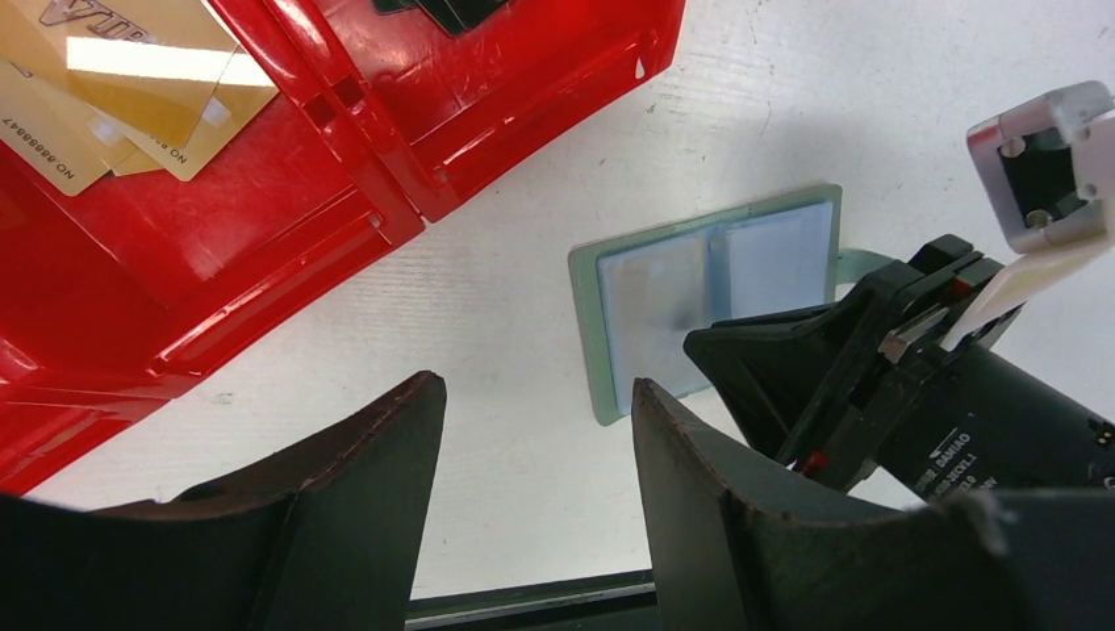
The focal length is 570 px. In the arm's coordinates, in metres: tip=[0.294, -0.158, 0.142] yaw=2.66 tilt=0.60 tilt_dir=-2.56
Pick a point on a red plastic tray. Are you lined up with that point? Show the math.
Red plastic tray: pixel (157, 266)
Spot straight below the gripper: (457, 261)
Gap right in the picture ≈ -0.121 m
Gap up in the picture ≈ 0.010 m
Picture right, in the arm's axes = (cos(yaw), sin(yaw)) = (cos(2.66), sin(2.66)) = (-0.886, 0.463)
Picture up, in the arm's axes = (-sin(yaw), cos(yaw)) = (-0.463, -0.886)
Move = gap right * picture right + gap up * picture up = -0.121 * (-0.886, 0.463) + 0.010 * (-0.463, -0.886) = (0.103, -0.065) m
New position = tip + move = (0.294, -0.158) + (0.103, -0.065) = (0.397, -0.223) m
Distance to move = sqrt(0.103^2 + (-0.065)^2) = 0.122 m
Lined up (within 0.02 m)? 0.122 >= 0.02, so no
